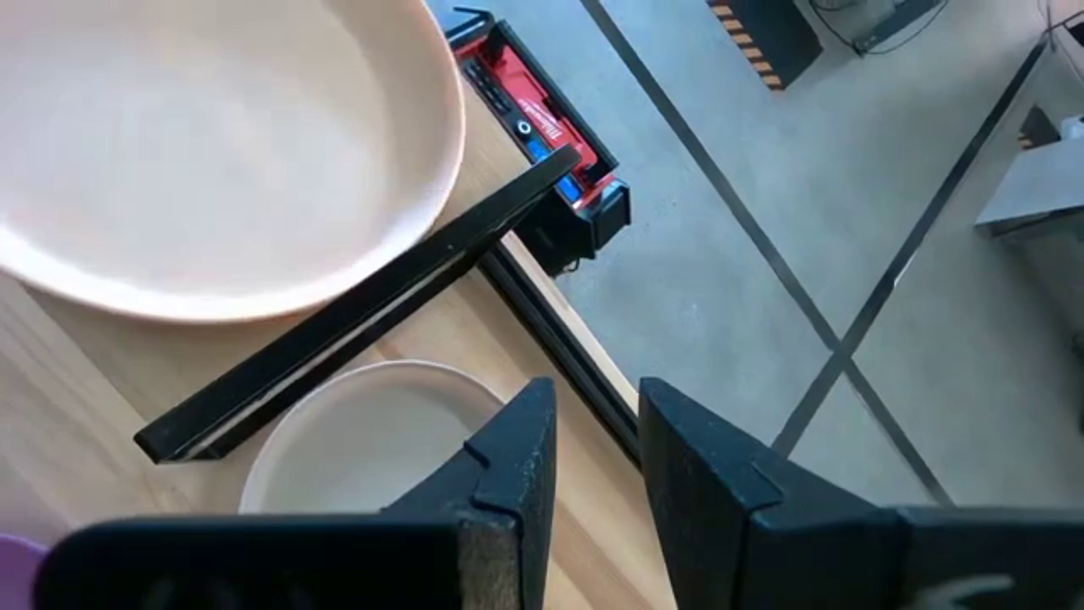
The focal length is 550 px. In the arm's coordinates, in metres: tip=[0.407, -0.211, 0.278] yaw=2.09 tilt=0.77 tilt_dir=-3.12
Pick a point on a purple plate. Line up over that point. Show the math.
Purple plate: at (21, 553)
Where the gripper would land: (381, 452)
Gap right in the image ≈ -0.163 m
Gap up in the image ≈ -0.050 m
Image right, in the arm's axes = (cos(yaw), sin(yaw)) = (cos(2.09), sin(2.09)) = (-0.496, 0.868)
Image up, in the arm's axes = (-sin(yaw), cos(yaw)) = (-0.868, -0.496)
Move = gap right · image right + gap up · image up = -0.163 · (-0.496, 0.868) + (-0.050) · (-0.868, -0.496) = (0.124, -0.117) m
Goal = tip + move = (0.407, -0.211) + (0.124, -0.117) = (0.531, -0.328) m
Length of the move = √(0.124² + (-0.117)²) = 0.170 m
Lined up already (within 0.02 m)? 0.170 ≥ 0.02, so no
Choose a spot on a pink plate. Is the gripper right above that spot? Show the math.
Pink plate: at (231, 143)
Where the gripper would land: (381, 452)
Gap right in the image ≈ -0.093 m
Gap up in the image ≈ 0.113 m
Image right, in the arm's axes = (cos(yaw), sin(yaw)) = (cos(2.09), sin(2.09)) = (-0.496, 0.868)
Image up, in the arm's axes = (-sin(yaw), cos(yaw)) = (-0.868, -0.496)
Move = gap right · image right + gap up · image up = -0.093 · (-0.496, 0.868) + 0.113 · (-0.868, -0.496) = (-0.052, -0.137) m
Goal = tip + move = (0.407, -0.211) + (-0.052, -0.137) = (0.355, -0.348) m
Length of the move = √((-0.052)² + (-0.137)²) = 0.147 m
Lined up (within 0.02 m)? 0.147 ≥ 0.02, so no
